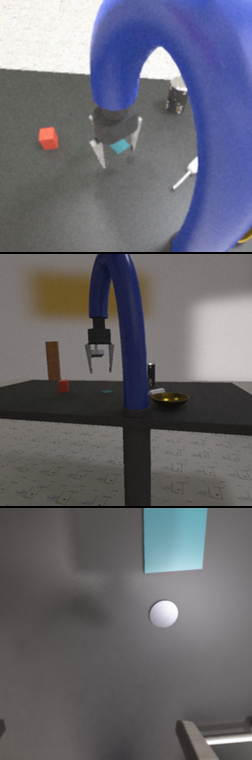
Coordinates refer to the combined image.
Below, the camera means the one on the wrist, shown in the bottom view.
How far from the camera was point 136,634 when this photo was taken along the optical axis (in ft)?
0.594

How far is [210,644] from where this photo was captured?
7.44 inches

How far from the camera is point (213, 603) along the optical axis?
0.174 m

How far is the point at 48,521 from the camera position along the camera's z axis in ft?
0.470

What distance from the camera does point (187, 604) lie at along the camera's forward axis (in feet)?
0.568

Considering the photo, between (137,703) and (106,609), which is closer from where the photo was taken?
(106,609)

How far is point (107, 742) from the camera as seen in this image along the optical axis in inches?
9.06

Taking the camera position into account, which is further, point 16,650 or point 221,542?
point 16,650

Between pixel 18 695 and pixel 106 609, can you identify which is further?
pixel 18 695

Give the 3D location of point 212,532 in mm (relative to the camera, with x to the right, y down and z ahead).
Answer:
(68, -80, 153)

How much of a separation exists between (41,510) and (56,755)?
26.6 centimetres

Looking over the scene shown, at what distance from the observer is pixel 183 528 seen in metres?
0.148

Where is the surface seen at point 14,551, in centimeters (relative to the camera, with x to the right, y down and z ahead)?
(-9.1, -6.7, 14.9)

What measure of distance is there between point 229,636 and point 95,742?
0.194 m

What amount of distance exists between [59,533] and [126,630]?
98 millimetres

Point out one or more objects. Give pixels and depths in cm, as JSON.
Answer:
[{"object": "coin", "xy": [163, 614], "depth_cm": 17.3}, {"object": "tile", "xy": [173, 539], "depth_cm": 15.0}]

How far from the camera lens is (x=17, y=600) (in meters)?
0.163

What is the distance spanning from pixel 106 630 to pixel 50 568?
72 millimetres
